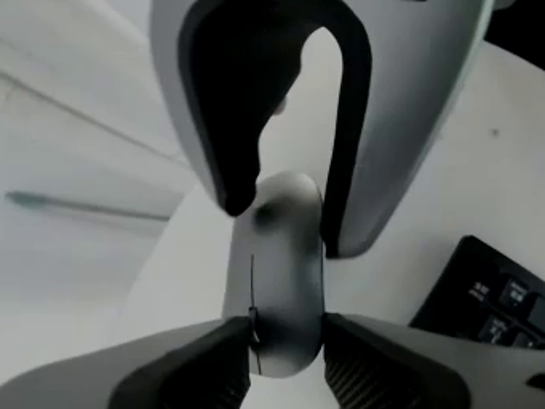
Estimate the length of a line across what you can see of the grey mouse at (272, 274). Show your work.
Real span ≈ 4.5 cm
Opposite edges: (227, 274), (322, 274)
Span in the image = 322 - 227 = 95 px
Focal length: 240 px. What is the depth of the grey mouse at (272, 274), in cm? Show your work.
Depth = focal length × real span / span in the image = 240 × 4.5 / 95 = 11.4 cm
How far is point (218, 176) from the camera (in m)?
0.115
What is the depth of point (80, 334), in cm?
32.3
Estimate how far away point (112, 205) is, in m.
0.701
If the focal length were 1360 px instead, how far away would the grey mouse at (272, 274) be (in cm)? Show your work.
Depth = focal length × real span / span in the image = 1360 × 4.5 / 95 = 64.4 cm
